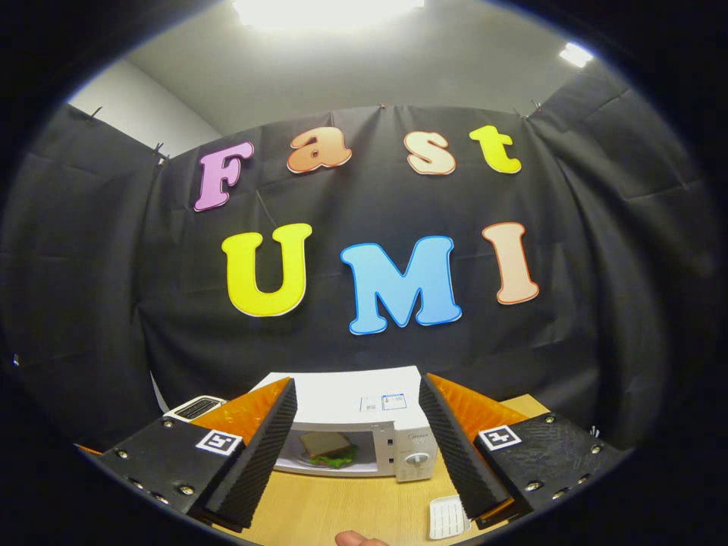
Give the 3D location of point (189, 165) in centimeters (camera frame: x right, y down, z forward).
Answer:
(-75.2, -54.0, 74.9)

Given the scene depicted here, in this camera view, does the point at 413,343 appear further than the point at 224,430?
Yes

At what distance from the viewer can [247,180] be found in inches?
29.54

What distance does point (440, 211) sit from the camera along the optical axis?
0.74 metres

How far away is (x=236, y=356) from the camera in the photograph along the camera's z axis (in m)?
0.68

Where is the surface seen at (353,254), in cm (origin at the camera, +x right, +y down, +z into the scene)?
(-3.3, -6.4, 73.3)

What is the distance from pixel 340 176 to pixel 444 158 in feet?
1.25

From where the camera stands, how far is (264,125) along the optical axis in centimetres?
77.8

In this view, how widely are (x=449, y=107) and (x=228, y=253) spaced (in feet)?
3.69

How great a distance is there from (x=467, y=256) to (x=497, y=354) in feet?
1.25

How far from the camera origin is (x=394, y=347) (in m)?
0.71

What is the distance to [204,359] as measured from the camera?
66.1 centimetres

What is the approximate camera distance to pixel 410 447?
1.009ft

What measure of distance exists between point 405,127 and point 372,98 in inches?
48.86

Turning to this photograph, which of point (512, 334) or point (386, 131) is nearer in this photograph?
point (512, 334)

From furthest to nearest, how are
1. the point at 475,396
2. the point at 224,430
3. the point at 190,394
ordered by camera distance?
the point at 190,394
the point at 475,396
the point at 224,430

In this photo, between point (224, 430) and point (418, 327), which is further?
point (418, 327)

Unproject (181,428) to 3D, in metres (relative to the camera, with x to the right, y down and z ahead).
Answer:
(-0.074, 0.072, 0.057)

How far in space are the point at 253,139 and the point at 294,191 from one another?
0.37m

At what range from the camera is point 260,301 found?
69.7 centimetres

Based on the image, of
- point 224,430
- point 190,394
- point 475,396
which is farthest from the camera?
point 190,394

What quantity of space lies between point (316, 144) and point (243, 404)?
0.90 m

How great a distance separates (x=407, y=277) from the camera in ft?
2.39
